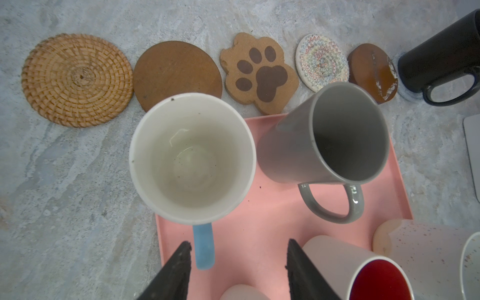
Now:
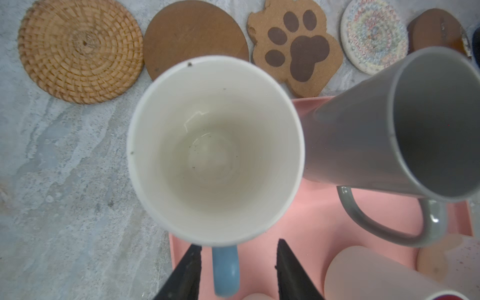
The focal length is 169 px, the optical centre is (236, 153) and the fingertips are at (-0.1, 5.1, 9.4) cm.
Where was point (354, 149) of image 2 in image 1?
[296, 153]
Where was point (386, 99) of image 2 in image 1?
[308, 118]
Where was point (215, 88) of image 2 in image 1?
[192, 113]
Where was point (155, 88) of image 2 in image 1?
[147, 117]
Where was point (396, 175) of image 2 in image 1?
[320, 169]
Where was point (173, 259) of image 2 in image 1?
[162, 260]
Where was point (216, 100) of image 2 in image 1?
[194, 121]
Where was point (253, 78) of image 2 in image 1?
[218, 108]
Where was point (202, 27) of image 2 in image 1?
[183, 62]
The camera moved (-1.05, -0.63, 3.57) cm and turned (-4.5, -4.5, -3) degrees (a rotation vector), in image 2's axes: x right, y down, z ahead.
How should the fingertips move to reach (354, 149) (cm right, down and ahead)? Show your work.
Match in image 1: (296, 153)
Lens distortion: small
Without the rotation = (296, 153) rotated by (4.5, 4.5, 3) degrees = (312, 143)
Disparity in x = 312 - 354 = -42 px
Pixels from centre = 312 - 236 = 76 px
Depth = (focal length * move right - pixels from centre * move ahead) / disparity = (169 * (-1.05) - 76 * 3.57) / (-42) = (-177.45 - 271.32) / (-42) = -448.77 / (-42) = 10.7 cm
Right of the camera = (x - centre x) * depth / focal length = (354 - 236) * 10.7 / 169 = 7.5 cm
Down from the camera = (y - centre y) * depth / focal length = (149 - 153) * 10.7 / 169 = -0.3 cm
Offset = (right, down, depth) - fingertips = (7.5, -0.3, 10.7) - (-0.1, 5.1, 9.4) = (7.6, -5.4, 1.3) cm
If I closed now, would that point be between the fingertips? no
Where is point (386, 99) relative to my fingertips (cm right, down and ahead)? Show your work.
Match in image 1: (308, 118)
Lens distortion: small
Without the rotation = (308, 118) rotated by (4.5, 4.5, 3) degrees = (328, 107)
Disparity in x = 328 - 386 = -58 px
Pixels from centre = 328 - 236 = 92 px
Depth = (focal length * move right - pixels from centre * move ahead) / disparity = (169 * (-1.05) - 92 * 3.57) / (-58) = (-177.45 - 328.44) / (-58) = -505.89 / (-58) = 8.7 cm
Right of the camera ~ 7.8 cm
Down from the camera ~ -2.6 cm
Offset = (right, down, depth) - fingertips = (7.8, -2.6, 8.7) - (-0.1, 5.1, 9.4) = (7.9, -7.7, -0.7) cm
If I closed now, would that point be between the fingertips? no
